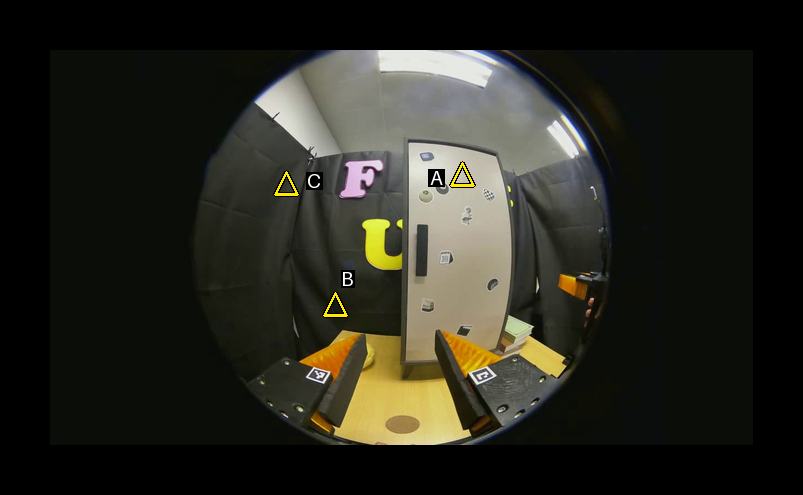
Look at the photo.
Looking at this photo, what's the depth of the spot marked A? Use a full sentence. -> The depth at the spot marked A is 50.9 cm.
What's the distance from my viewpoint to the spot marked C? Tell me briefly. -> The depth of the spot marked C is 99.9 cm.
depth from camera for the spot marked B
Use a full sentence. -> The photo places the spot marked B at a depth of 100.8 cm.
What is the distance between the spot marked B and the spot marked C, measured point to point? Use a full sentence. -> As the crow flies, the spot marked B to the spot marked C is 104.7 cm.
